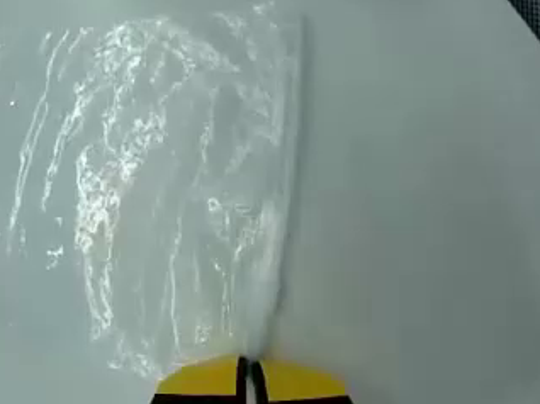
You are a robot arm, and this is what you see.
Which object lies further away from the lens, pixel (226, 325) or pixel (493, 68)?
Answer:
Pixel (493, 68).
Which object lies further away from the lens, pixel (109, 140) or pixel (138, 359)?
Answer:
Pixel (109, 140).
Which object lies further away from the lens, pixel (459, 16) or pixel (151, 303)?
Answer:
Pixel (459, 16).
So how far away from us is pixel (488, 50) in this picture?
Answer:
6.2 inches.
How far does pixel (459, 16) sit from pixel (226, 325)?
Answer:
7.9 inches.
